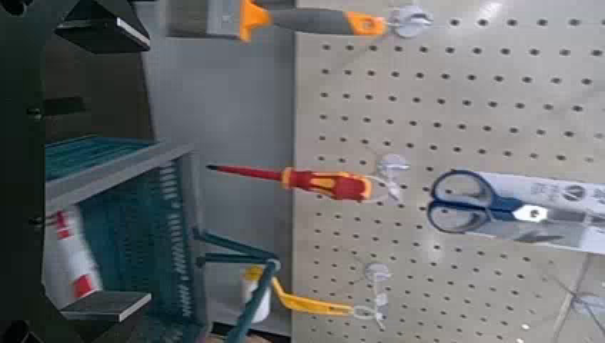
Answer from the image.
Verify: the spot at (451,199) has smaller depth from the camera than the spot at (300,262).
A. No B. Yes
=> B
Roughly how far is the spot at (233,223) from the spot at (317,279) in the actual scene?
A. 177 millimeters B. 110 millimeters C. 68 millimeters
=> A
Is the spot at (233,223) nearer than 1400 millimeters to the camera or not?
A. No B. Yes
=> B
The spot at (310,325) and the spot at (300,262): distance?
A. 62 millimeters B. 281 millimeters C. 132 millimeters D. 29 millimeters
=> C
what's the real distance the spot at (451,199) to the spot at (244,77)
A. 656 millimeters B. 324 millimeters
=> B
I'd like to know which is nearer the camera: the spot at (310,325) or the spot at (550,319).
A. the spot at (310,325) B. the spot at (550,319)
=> B
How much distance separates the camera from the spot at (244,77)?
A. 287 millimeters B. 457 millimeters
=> B
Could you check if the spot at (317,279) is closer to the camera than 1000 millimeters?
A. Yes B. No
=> A
